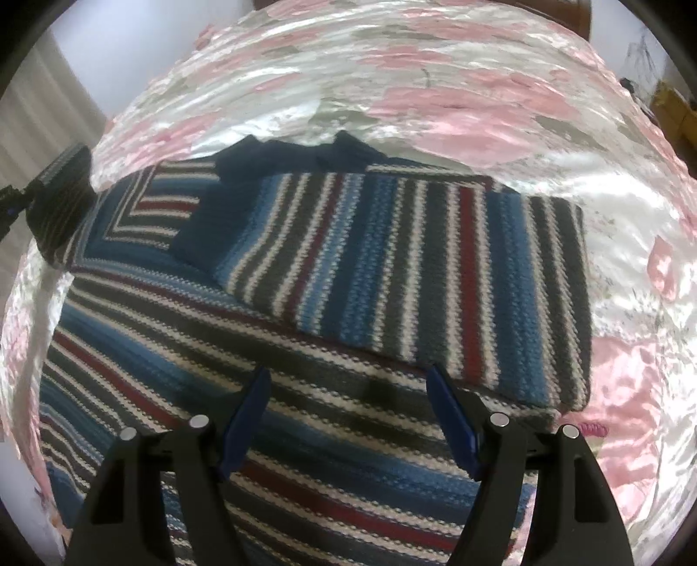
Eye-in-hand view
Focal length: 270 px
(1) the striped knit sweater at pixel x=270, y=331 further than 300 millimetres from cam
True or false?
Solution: False
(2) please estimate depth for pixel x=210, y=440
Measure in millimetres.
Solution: I'd say 66 millimetres.
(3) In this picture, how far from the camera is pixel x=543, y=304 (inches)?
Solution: Around 5.7 inches.
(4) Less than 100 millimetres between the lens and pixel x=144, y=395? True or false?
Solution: False
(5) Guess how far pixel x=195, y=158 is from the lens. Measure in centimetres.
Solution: Pixel x=195, y=158 sits about 27.6 centimetres away.
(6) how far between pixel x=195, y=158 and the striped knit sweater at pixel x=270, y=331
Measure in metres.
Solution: 0.272 metres or so.
